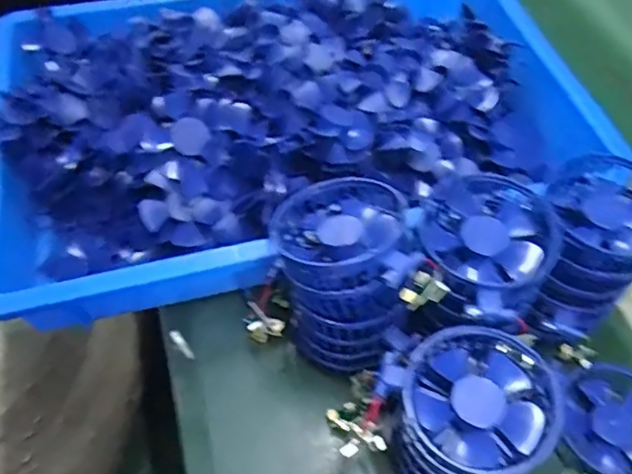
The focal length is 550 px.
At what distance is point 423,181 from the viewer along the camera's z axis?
51.9cm

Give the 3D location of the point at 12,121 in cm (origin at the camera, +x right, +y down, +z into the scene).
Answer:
(-26.6, -10.0, 48.2)

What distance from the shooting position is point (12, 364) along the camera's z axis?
793 mm

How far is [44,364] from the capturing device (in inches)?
32.07

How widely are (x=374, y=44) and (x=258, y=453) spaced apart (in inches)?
15.91

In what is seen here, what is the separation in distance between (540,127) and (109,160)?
1.323 ft

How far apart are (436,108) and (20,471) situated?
2.568 ft

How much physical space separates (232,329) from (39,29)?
0.382m

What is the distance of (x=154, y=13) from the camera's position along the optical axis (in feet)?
1.919

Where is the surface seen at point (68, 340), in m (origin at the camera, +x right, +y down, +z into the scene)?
(-0.381, 0.159, 0.832)

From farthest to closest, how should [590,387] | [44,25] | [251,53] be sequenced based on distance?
[44,25] → [251,53] → [590,387]

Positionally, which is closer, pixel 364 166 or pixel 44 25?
pixel 364 166

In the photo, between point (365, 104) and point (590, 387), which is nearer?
point (590, 387)

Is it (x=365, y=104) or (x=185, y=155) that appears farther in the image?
(x=365, y=104)

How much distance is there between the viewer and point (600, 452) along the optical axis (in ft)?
1.338

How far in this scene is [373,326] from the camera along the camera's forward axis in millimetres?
393

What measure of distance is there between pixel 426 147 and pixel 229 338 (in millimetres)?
245

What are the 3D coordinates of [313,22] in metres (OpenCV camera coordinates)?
(-0.003, -0.212, 0.552)

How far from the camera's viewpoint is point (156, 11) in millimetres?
585

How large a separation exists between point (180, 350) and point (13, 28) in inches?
15.00

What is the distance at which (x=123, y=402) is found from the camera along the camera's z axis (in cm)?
87.2

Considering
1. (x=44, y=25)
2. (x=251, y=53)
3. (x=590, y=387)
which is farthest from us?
(x=44, y=25)

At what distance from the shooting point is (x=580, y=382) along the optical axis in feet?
1.447
